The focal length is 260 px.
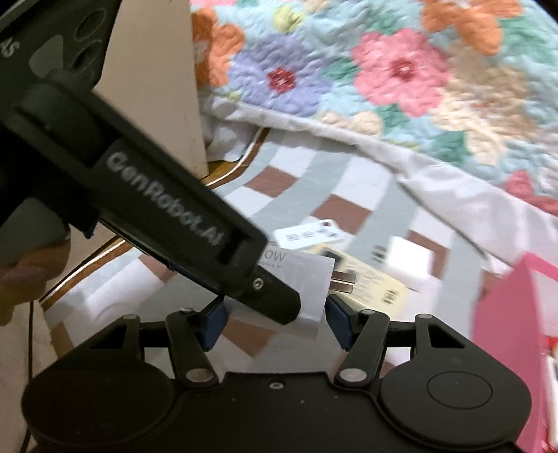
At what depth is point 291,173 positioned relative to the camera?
16.98 inches

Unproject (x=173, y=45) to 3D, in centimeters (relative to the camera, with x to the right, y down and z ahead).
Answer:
(-14.2, -27.5, 26.8)

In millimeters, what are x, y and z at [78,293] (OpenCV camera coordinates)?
(-255, 68, 265)

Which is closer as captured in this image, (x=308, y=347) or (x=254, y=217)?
(x=308, y=347)

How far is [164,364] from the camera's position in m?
0.19

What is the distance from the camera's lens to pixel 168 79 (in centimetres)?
29.3

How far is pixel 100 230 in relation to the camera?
310 millimetres

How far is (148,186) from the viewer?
0.05 metres

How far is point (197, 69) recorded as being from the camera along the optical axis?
1.163 feet

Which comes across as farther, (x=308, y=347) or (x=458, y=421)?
(x=308, y=347)

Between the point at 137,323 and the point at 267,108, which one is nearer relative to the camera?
the point at 137,323

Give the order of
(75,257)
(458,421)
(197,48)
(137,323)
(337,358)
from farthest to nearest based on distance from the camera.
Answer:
1. (197,48)
2. (75,257)
3. (337,358)
4. (137,323)
5. (458,421)

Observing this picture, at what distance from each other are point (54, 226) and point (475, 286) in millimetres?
407

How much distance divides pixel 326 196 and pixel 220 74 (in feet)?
0.87

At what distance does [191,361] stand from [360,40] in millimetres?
443

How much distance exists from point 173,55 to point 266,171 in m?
0.25

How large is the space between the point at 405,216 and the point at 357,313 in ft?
1.03

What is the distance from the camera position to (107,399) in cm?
4.2

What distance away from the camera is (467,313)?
0.24 metres

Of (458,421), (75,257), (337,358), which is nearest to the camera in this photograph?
(458,421)

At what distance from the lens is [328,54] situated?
320 millimetres

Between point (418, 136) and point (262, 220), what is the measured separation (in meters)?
0.26

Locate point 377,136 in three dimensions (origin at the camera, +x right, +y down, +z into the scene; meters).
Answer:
(0.155, -0.159, 0.349)
